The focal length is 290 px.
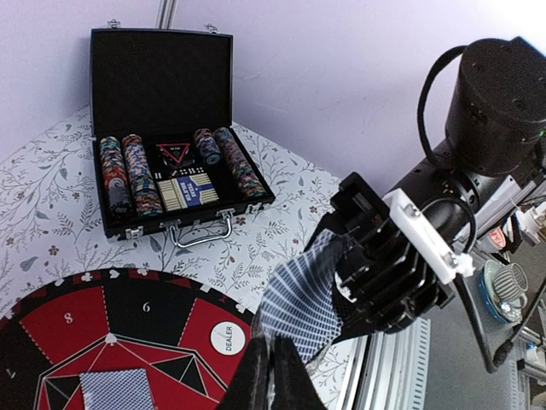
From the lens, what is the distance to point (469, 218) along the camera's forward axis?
14.5 cm

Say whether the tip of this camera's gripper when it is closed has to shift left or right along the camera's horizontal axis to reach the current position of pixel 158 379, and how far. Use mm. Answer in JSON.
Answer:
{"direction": "left", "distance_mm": 138}

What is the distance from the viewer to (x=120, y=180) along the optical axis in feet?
1.39

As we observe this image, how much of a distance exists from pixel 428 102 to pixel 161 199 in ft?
1.87

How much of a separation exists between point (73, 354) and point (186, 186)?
0.31 m

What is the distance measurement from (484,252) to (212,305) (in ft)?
2.65

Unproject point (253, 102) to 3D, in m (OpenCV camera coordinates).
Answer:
(-0.042, -0.253, 0.713)

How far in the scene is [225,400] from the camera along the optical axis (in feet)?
0.19

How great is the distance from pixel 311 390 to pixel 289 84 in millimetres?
673

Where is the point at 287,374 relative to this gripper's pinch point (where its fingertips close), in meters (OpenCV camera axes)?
(0.004, -0.006, -0.026)

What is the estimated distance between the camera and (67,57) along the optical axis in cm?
42.2

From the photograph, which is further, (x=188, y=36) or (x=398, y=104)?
(x=398, y=104)

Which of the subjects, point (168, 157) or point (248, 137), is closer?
point (168, 157)

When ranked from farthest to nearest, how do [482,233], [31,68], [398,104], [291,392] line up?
[482,233] → [398,104] → [31,68] → [291,392]

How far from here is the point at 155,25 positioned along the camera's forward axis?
0.61 meters

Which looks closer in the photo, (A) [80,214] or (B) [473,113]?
(B) [473,113]

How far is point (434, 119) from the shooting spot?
562 millimetres

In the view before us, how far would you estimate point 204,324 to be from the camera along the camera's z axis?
1.192ft

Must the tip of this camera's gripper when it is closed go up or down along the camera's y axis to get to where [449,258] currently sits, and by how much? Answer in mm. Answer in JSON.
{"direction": "up", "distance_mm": 30}

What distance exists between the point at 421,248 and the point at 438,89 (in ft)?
1.90

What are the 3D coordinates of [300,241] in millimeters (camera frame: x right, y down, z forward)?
(55, 72, 522)

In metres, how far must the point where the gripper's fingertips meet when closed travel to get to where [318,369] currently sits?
0.34

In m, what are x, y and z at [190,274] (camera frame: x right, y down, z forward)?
(-0.117, 0.107, 0.407)

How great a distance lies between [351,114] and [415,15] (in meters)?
0.27

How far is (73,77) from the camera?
467 mm

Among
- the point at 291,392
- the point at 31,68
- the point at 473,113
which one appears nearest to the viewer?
the point at 291,392

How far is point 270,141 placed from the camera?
69.2 centimetres
